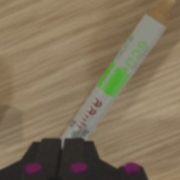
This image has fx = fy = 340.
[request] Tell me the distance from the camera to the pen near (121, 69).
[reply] 11.9cm
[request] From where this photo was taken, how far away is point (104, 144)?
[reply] 13.9cm
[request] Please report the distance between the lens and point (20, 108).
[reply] 13.2cm
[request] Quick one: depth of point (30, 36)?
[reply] 12.3cm
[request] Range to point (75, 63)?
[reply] 12.7cm
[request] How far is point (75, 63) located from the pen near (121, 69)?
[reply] 1.9cm
